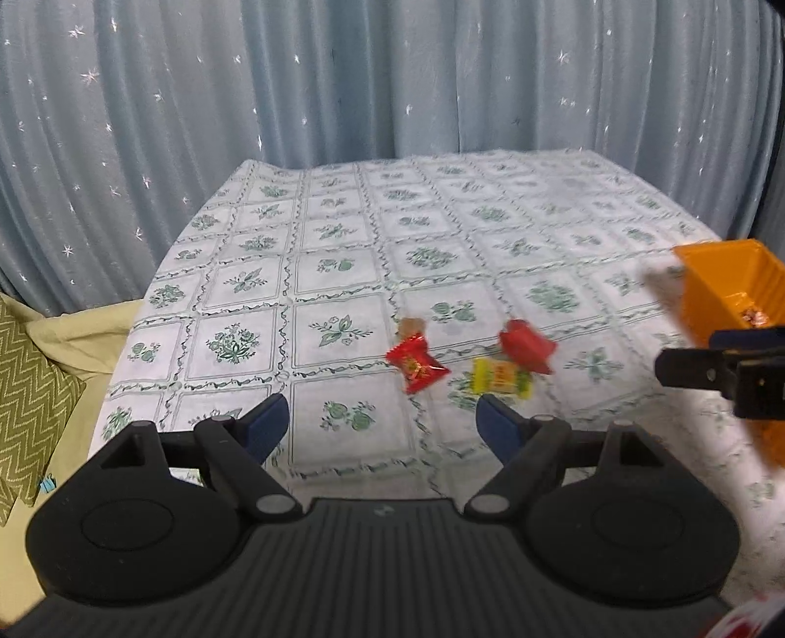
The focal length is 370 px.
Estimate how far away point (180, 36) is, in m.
0.462
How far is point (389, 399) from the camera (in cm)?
26.5
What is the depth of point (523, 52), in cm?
60.3
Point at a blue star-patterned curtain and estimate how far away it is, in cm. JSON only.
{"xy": [393, 82], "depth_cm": 60.0}
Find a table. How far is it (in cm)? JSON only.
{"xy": [442, 229], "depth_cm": 43.7}
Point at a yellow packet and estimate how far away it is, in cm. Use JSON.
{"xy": [499, 377], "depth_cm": 26.2}
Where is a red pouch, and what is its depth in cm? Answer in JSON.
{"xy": [526, 346], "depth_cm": 25.3}
